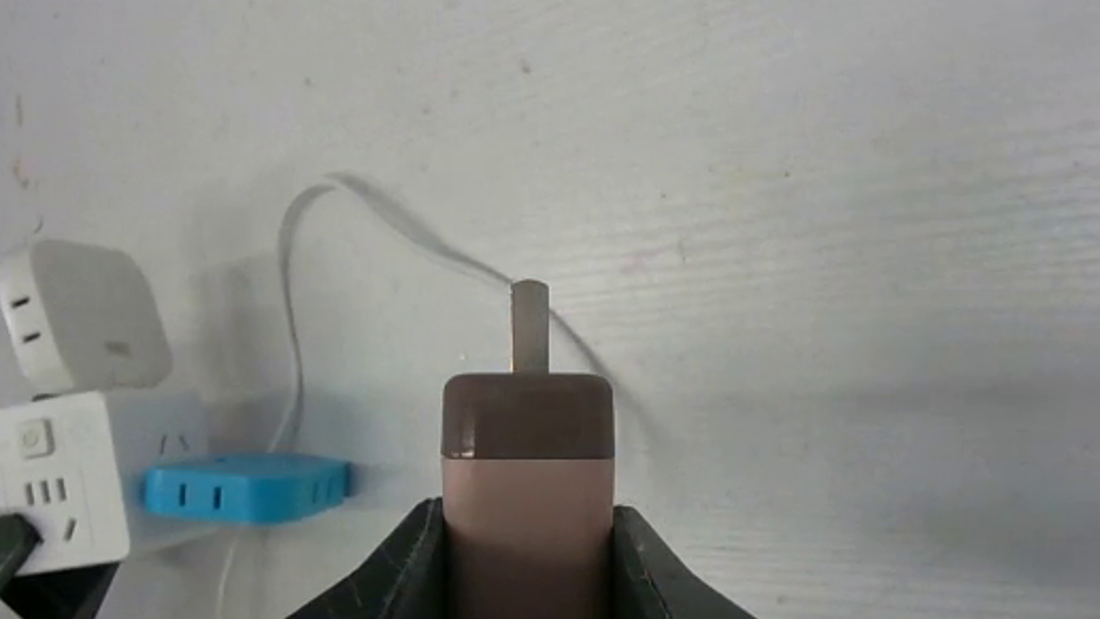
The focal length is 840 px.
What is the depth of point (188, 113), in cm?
36.9
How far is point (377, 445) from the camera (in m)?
0.316
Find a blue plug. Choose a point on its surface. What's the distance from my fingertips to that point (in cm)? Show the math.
Where the fingertips would meet: at (530, 524), depth ~ 14.9 cm
Blue plug: at (250, 486), depth ~ 26.9 cm
Forward = object depth - fingertip depth = 26.9 - 14.9 = 12.0 cm
Right of the fingertips ~ -9.2 cm
Down from the fingertips ~ 0.2 cm
Total distance = sqrt(forward**2 + right**2 + down**2) = sqrt(12.0**2 + (-9.2)**2 + 0.2**2) = 15.1 cm
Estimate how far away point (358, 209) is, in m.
0.308
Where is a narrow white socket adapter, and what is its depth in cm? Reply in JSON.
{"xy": [84, 324], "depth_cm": 29.5}
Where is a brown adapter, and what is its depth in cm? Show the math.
Location: (528, 437)
Opposite edges: (443, 471), (613, 471)
Size in pixels = 613 - 443 = 170 px
Real size ~ 2.6 cm
Depth = focal length * real size / size in pixels = 840 * 2.6 / 170 = 12.8 cm
